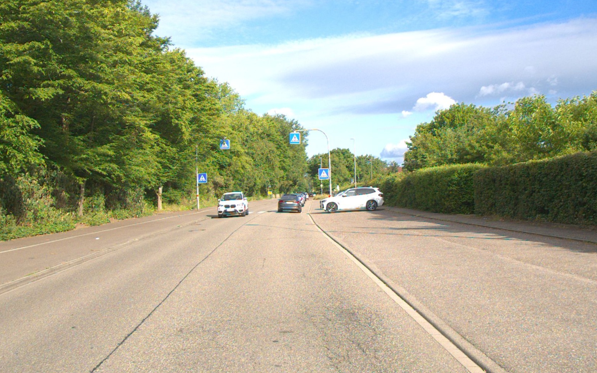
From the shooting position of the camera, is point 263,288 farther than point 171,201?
No

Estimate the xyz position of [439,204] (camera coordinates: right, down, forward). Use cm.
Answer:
(764, 94, 3365)

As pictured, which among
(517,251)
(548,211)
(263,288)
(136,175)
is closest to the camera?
(263,288)

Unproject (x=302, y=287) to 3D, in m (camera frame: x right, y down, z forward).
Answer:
(0.05, 1.48, 9.46)

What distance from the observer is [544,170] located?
67.5ft

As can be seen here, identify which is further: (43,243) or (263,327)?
(43,243)

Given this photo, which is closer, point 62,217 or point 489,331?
point 489,331

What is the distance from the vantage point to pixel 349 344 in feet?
19.9

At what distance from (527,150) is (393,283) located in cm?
1818

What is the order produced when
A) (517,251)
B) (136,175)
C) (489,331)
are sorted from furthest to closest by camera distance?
(136,175) → (517,251) → (489,331)

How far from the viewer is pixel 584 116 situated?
22378 mm

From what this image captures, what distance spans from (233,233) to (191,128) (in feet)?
95.4

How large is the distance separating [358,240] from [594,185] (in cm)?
672

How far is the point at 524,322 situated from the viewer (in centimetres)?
669

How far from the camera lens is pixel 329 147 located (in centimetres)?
4756

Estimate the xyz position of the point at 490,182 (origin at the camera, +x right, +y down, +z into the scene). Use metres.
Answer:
(8.12, -0.18, 26.23)

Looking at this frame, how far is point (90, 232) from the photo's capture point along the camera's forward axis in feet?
78.0

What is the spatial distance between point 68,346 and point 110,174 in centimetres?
2940

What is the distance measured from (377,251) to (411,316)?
285 inches

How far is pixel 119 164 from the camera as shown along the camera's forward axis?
3308 centimetres

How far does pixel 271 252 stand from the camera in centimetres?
1485

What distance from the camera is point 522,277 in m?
9.67

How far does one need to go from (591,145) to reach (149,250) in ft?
48.0
